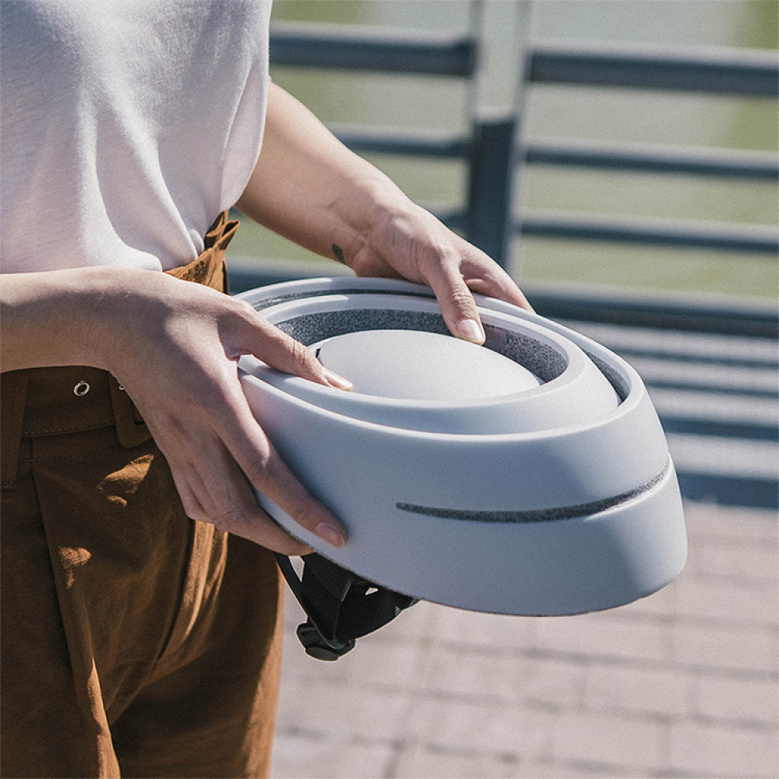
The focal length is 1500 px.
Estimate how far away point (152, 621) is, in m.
0.980
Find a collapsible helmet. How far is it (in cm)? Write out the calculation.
Pixel: (470, 452)
Endpoints: (240, 296), (682, 558)
Size in the image = √((682 − 240)² + (558 − 296)²) = 514 px
Actual size ≈ 28.2 cm
Depth = focal length × actual size / size in the image = 1500 × 28.2 / 514 = 82.3 cm
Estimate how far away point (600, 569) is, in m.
0.814
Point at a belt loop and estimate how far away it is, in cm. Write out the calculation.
Pixel: (126, 417)
Endpoints: (111, 375), (137, 445)
Size in the image = √((137 − 111)² + (445 − 375)²) = 75 px
Actual size ≈ 4.6 cm
Depth = focal length × actual size / size in the image = 1500 × 4.6 / 75 = 92.0 cm
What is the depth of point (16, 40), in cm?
83.9
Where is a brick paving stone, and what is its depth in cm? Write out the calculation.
Pixel: (480, 727)
Endpoints: (408, 720), (548, 734)
Size in the image = √((548 − 408)² + (734 − 720)²) = 141 px
Actual size ≈ 16.2 cm
Depth = focal length × actual size / size in the image = 1500 × 16.2 / 141 = 172.3 cm
